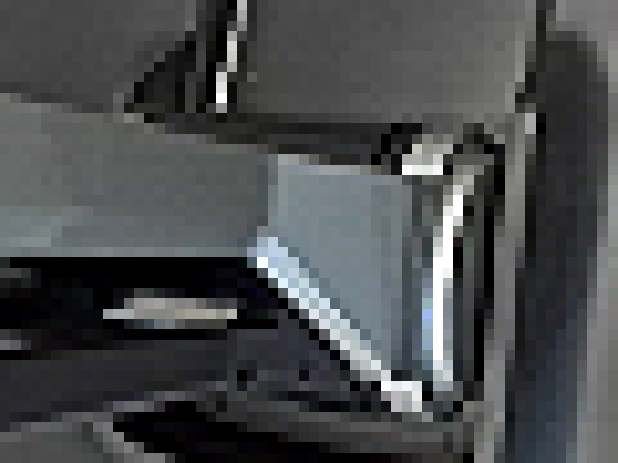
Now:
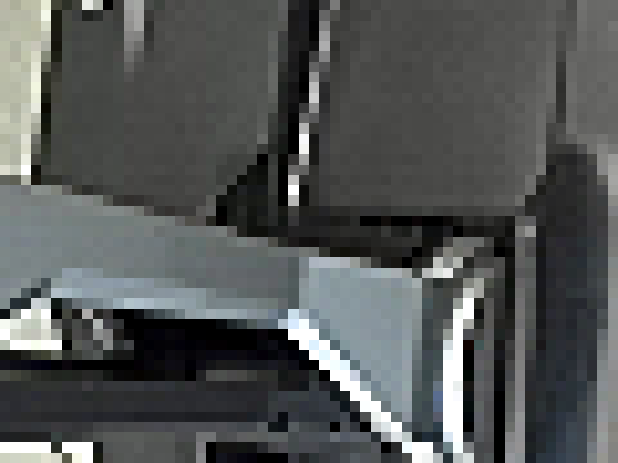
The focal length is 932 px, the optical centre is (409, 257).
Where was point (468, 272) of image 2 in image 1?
[458, 162]
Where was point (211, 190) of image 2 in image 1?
[125, 77]
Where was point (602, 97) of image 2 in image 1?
out of view
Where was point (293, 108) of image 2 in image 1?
out of view
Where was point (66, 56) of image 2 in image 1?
out of view
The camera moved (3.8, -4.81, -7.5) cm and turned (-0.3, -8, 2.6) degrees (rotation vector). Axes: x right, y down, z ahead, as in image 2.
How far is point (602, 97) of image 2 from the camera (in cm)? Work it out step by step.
In image 1: out of view, so can't triangulate
Estimated depth ≈ 46.3 cm
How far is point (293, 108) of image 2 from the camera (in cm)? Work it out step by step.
In image 1: out of view, so can't triangulate
Estimated depth ≈ 59.1 cm
